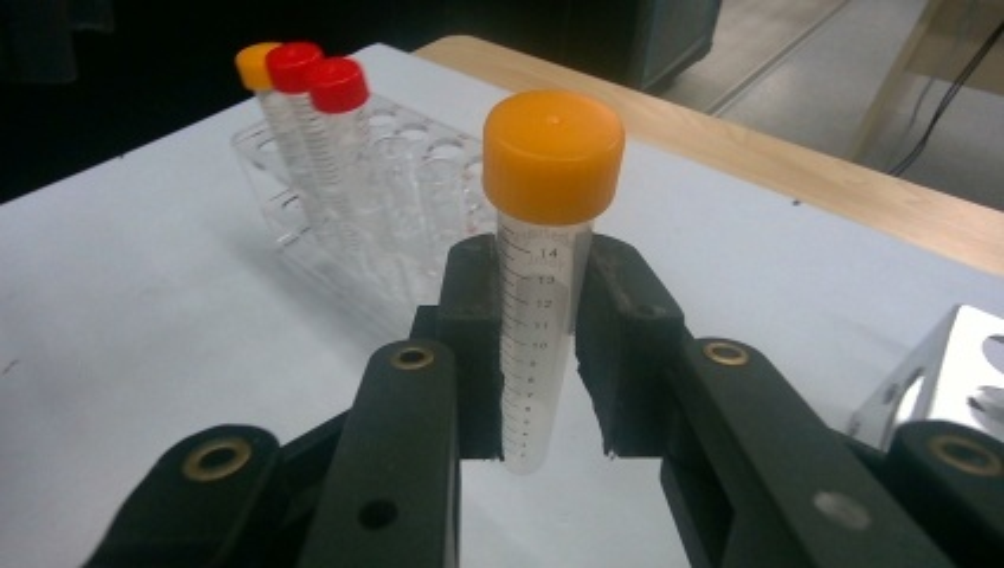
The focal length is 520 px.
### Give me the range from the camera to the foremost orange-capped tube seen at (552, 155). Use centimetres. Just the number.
6.4

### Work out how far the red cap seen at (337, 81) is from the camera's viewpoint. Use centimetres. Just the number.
17.4

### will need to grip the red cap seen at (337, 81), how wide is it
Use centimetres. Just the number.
1.8

